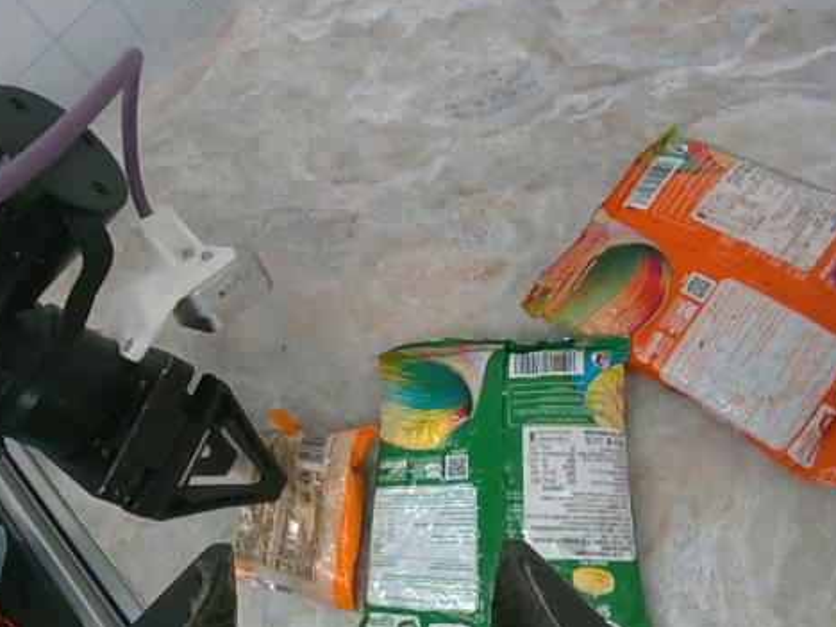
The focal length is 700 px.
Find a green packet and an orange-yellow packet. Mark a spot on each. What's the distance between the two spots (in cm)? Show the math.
Green packet: pixel (501, 431), depth ≈ 33.7 cm
Orange-yellow packet: pixel (760, 292), depth ≈ 32.5 cm
Gap in the image plane ≈ 13.7 cm
Depth gap = 33.7 − 32.5 = 1.2 cm
Straight-line distance = √(gap in the image plane² + depth gap²) = √(13.7² + 1.2²) = 13.8 cm
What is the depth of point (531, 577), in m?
0.079
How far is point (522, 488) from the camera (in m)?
0.324
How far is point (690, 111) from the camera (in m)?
0.408
